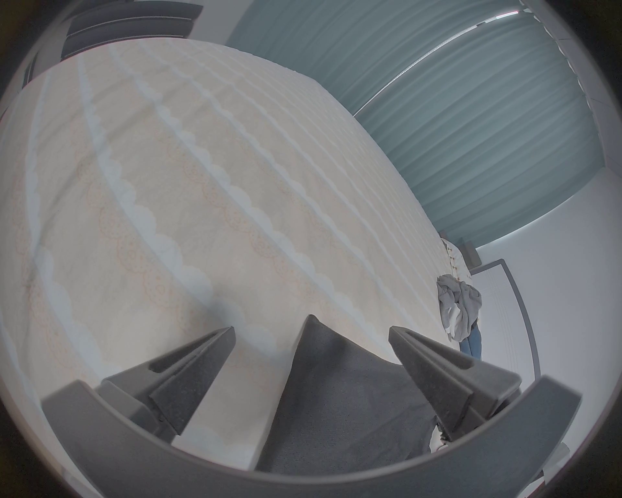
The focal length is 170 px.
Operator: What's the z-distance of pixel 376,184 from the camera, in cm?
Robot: 43.1
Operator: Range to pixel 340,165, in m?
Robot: 0.313
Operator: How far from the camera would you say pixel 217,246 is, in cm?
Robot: 11.4
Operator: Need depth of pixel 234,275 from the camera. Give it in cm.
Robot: 11.4
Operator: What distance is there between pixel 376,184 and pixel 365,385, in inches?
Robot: 17.8
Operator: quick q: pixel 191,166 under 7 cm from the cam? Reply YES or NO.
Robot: NO
